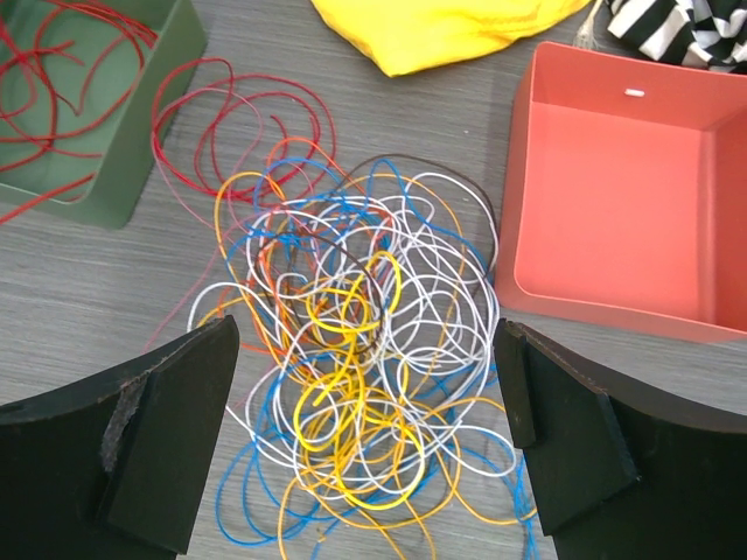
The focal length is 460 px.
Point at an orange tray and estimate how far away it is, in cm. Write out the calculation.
Pixel: (623, 224)
Edge pixels: (618, 326), (647, 62)
Apparent size = √((647 - 618)² + (326 - 62)²) = 266 px
Actual size ≈ 20.2 cm
Distance = focal length · actual size / apparent size = 460 · 20.2 / 266 = 34.9 cm
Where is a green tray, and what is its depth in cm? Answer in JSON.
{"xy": [105, 203], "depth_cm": 33.5}
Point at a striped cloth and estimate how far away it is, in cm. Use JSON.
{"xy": [698, 34], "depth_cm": 37.3}
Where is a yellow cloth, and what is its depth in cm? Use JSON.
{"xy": [409, 35], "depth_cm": 36.5}
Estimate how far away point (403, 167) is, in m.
0.389
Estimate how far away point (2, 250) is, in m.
0.365
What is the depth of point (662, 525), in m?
0.069
